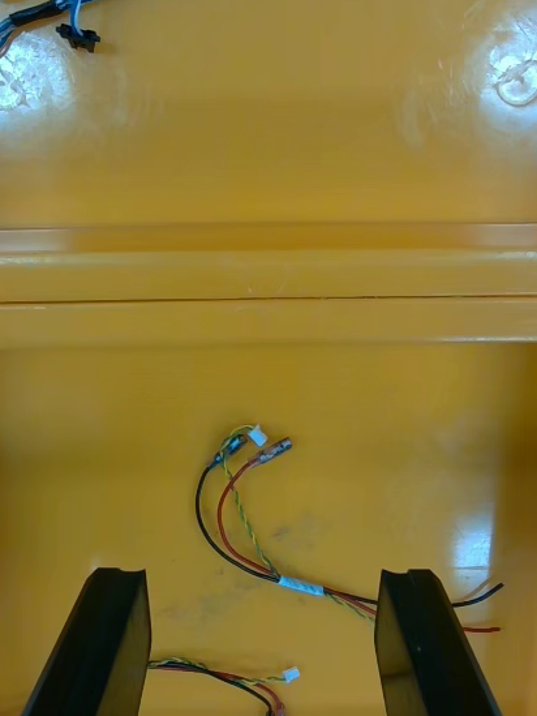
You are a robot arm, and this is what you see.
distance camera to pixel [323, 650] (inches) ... 11.1
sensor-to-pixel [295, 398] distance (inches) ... 9.4
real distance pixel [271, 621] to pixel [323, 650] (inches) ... 1.3
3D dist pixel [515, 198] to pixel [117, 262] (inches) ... 6.5
